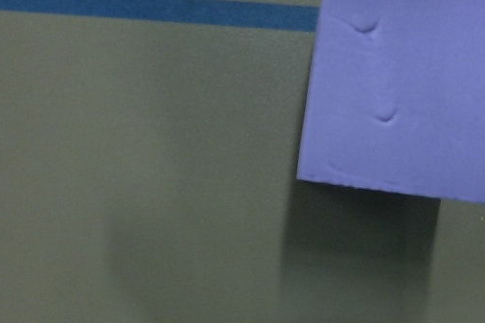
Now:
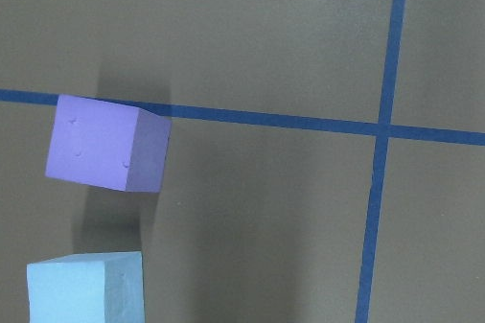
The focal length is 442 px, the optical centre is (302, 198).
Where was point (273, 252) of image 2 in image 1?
out of view
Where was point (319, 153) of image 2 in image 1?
out of view
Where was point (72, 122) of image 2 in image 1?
[367, 31]
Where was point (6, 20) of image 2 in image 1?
out of view
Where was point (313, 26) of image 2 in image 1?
out of view
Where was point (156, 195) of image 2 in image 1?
[435, 204]
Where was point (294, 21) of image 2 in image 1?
out of view
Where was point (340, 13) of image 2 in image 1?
out of view
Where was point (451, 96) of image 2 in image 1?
out of view
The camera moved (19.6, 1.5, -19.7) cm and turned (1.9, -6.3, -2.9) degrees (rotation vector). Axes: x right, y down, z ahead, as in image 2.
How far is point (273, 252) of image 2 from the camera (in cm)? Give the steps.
Same point in image 1: out of view, so can't triangulate
Estimated depth ≈ 36.4 cm
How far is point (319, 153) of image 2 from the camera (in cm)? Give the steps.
Same point in image 1: out of view, so can't triangulate
Estimated depth ≈ 36.1 cm
